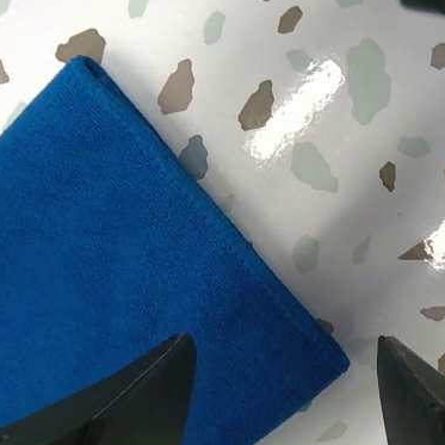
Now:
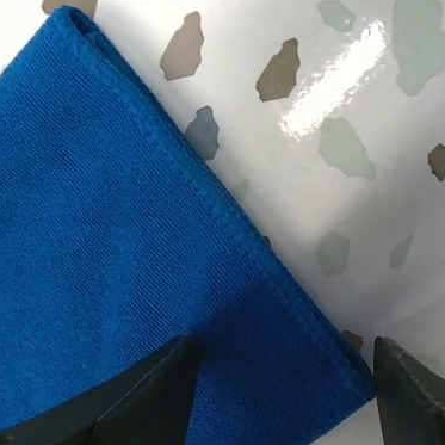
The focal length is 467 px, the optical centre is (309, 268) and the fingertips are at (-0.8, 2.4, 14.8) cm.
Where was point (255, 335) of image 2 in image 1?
[243, 322]
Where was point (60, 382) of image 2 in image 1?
[70, 375]
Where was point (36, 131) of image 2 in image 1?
[54, 158]
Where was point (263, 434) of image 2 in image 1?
[252, 409]
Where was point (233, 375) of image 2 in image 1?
[224, 359]
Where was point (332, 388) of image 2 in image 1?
[311, 363]
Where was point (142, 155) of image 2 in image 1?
[146, 176]
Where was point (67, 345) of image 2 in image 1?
[77, 341]
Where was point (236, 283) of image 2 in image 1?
[228, 279]
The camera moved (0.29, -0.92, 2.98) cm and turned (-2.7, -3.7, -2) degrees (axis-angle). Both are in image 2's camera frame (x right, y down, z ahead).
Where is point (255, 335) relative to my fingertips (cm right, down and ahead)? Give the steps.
Match in image 1: (243, 322)
Lens distortion: small
Without the rotation = (243, 322) rotated by (2.7, 3.7, 2) degrees = (272, 298)
Disparity in y = 298 − 335 = -37 px
Pixels from centre = 298 − 268 = 30 px
Depth = (focal length × move down − pixels from centre × move ahead) / disparity = (467 × (-0.92) − 30 × 2.98) / (-37) = (-429.64 − 89.4) / (-37) = -519.04 / (-37) = 14.0 cm
Right of the camera = (x − centre x) × depth / focal length = (255 − 309) × 14.0 / 467 = -1.6 cm
Down from the camera = (y − centre y) × depth / focal length = (335 − 268) × 14.0 / 467 = 2.0 cm
Offset = (right, down, depth) − fingertips = (-1.6, 2.0, 14.0) − (-0.8, 2.4, 14.8) = (-0.8, -0.4, -0.8) cm
Between the fingers? yes
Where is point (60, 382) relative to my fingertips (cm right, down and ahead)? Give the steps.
Match in image 1: (70, 375)
Lens distortion: small
Without the rotation = (70, 375) rotated by (2.7, 3.7, 2) degrees = (106, 342)
Disparity in x = 106 − 60 = 46 px
Pixels from centre = 106 − 309 = -203 px
Depth = (focal length × move right − pixels from centre × move ahead) / disparity = (467 × 0.29 − (-203) × 2.98) / 46 = (135.43 − (-604.94)) / 46 = 740.37 / 46 = 16.1 cm
Right of the camera = (x − centre x) × depth / focal length = (60 − 309) × 16.1 / 467 = -8.6 cm
Down from the camera = (y − centre y) × depth / focal length = (382 − 268) × 16.1 / 467 = 3.9 cm
Offset = (right, down, depth) − fingertips = (-8.6, 3.9, 16.1) − (-0.8, 2.4, 14.8) = (-7.8, 1.5, 1.3) cm
Between the fingers? no
